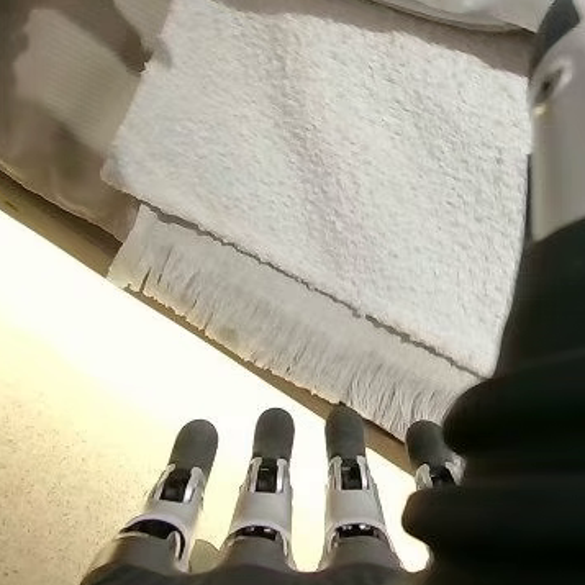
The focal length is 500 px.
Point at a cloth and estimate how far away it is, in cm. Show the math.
Position in the image: (336, 138)
Edge pixels: (272, 369), (369, 3)
Size in pixels = sqrt((369 - 272)^2 + (369 - 3)^2) = 379 px
Actual size: about 23.1 cm
Depth = focal length * actual size / size in pixels = 500 * 23.1 / 379 = 30.5 cm
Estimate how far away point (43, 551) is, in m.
0.449
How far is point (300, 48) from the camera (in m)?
0.301
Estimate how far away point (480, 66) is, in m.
0.284
